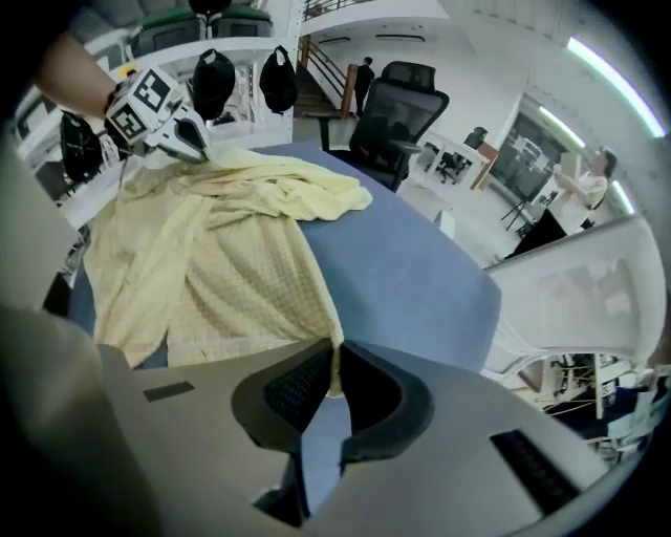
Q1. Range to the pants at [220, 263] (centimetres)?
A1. Approx. 14.9 centimetres.

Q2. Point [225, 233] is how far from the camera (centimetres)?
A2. Approx. 16.8 centimetres.

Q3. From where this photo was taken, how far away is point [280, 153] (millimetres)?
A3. Approx. 336 millimetres.

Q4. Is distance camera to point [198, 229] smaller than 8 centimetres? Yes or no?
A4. No.

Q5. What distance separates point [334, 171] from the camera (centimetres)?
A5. Approx. 30.7 centimetres.

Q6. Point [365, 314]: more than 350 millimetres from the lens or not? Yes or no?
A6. No.

